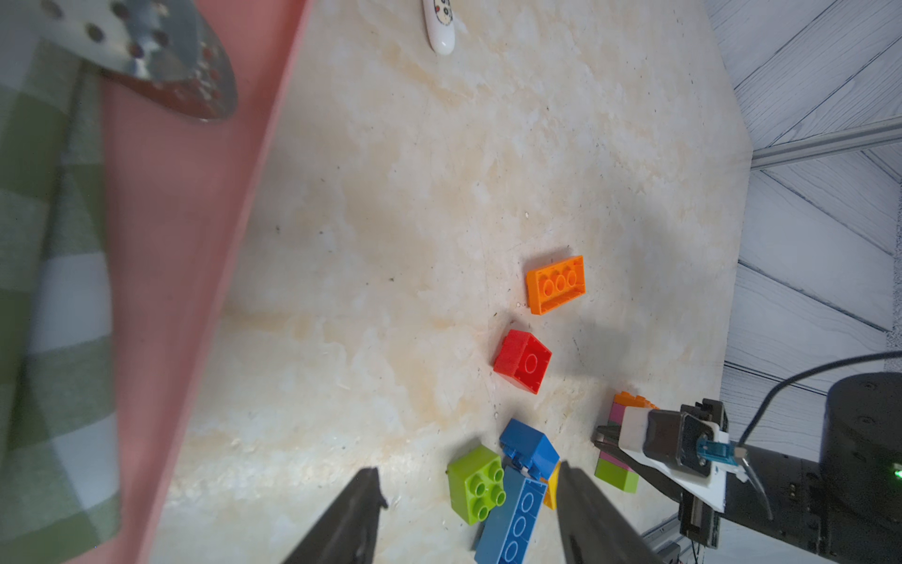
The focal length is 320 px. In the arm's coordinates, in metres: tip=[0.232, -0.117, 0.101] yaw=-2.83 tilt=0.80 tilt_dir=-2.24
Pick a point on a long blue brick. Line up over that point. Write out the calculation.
Long blue brick: at (505, 537)
Spot straight below the gripper: (349, 394)
Gap right in the image ≈ 0.096 m
Gap up in the image ≈ -0.109 m
Image right, in the arm's axes = (cos(yaw), sin(yaw)) = (cos(-2.83), sin(-2.83)) = (-0.952, -0.307)
Image up, in the arm's axes = (-sin(yaw), cos(yaw)) = (0.307, -0.952)
Move = gap right * image right + gap up * image up = 0.096 * (-0.952, -0.307) + (-0.109) * (0.307, -0.952) = (-0.125, 0.074) m
Goal = tip + move = (0.232, -0.117) + (-0.125, 0.074) = (0.107, -0.043) m
Length of the move = sqrt((-0.125)^2 + 0.074^2) = 0.145 m
Lined up to begin with (within 0.02 m)? 0.145 >= 0.02, so no
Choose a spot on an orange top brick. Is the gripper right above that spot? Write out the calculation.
Orange top brick: at (555, 285)
Spot straight below the gripper: (349, 394)
Gap right in the image ≈ 0.158 m
Gap up in the image ≈ 0.051 m
Image right, in the arm's axes = (cos(yaw), sin(yaw)) = (cos(-2.83), sin(-2.83)) = (-0.952, -0.307)
Image up, in the arm's axes = (-sin(yaw), cos(yaw)) = (0.307, -0.952)
Move = gap right * image right + gap up * image up = 0.158 * (-0.952, -0.307) + 0.051 * (0.307, -0.952) = (-0.135, -0.097) m
Goal = tip + move = (0.232, -0.117) + (-0.135, -0.097) = (0.097, -0.214) m
Length of the move = sqrt((-0.135)^2 + (-0.097)^2) = 0.166 m
Lined up (within 0.02 m)? 0.166 >= 0.02, so no
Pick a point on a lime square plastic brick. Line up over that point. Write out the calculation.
Lime square plastic brick: at (474, 473)
Spot straight below the gripper: (349, 394)
Gap right in the image ≈ 0.071 m
Gap up in the image ≈ -0.057 m
Image right, in the arm's axes = (cos(yaw), sin(yaw)) = (cos(-2.83), sin(-2.83)) = (-0.952, -0.307)
Image up, in the arm's axes = (-sin(yaw), cos(yaw)) = (0.307, -0.952)
Move = gap right * image right + gap up * image up = 0.071 * (-0.952, -0.307) + (-0.057) * (0.307, -0.952) = (-0.085, 0.032) m
Goal = tip + move = (0.232, -0.117) + (-0.085, 0.032) = (0.147, -0.085) m
Length of the move = sqrt((-0.085)^2 + 0.032^2) = 0.091 m
Lined up to begin with (within 0.02 m)? 0.091 >= 0.02, so no
